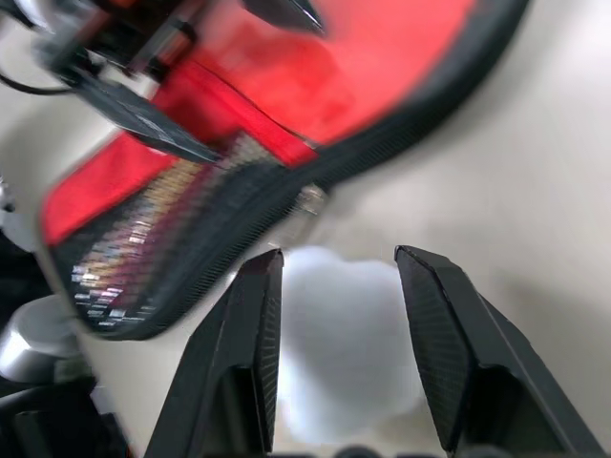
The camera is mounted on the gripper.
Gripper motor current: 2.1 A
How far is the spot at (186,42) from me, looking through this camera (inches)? 7
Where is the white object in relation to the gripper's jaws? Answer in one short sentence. The white object is between the two black jaws.
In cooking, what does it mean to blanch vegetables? Boil them briefly, then cool them quickly in ice water.
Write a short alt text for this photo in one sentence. A black gripper reaches around a blurry white object near an open red and black zippered case on a pale surface.
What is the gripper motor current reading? 2.1 A
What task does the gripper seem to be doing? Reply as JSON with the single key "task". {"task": "picking up or placing a soft-looking white object"}
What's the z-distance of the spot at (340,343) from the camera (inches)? 4
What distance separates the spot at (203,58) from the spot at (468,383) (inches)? 7
